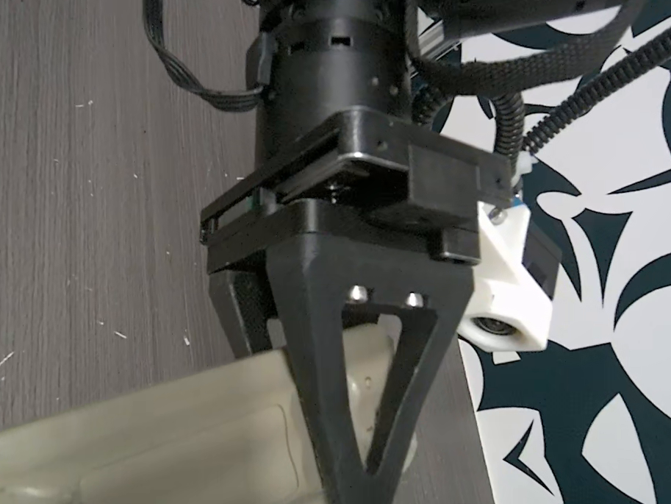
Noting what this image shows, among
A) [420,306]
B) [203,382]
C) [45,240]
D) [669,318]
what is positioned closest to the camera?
[203,382]

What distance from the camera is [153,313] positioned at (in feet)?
1.269

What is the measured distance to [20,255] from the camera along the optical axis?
1.062 feet

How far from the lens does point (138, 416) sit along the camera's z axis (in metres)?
0.117

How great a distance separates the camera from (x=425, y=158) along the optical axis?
0.134 meters

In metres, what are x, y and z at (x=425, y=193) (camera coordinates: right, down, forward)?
(0.022, -0.014, 0.133)

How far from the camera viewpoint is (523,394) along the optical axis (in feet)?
2.309

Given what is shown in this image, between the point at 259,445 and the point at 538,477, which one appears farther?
the point at 538,477

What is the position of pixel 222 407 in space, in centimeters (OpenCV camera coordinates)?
(-3.1, 3.9, 12.9)

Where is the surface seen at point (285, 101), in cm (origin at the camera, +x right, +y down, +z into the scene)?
(-1.8, -4.7, 16.3)

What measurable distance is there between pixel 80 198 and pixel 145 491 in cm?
31.6

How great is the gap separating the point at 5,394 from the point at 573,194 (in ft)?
2.226

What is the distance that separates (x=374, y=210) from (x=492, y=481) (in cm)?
68.0

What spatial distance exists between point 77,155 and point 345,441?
343 millimetres

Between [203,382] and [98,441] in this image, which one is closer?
[98,441]

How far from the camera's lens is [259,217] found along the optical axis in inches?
6.00

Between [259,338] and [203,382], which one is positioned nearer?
[203,382]

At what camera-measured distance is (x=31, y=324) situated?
0.316 m

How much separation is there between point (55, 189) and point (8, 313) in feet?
0.318

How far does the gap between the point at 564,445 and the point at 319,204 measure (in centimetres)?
65.2

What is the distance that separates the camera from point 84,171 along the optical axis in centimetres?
37.9

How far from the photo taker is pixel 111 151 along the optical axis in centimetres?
40.3

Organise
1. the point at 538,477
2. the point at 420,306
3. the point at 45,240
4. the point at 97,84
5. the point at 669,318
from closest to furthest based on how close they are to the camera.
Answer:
the point at 420,306 → the point at 45,240 → the point at 97,84 → the point at 669,318 → the point at 538,477
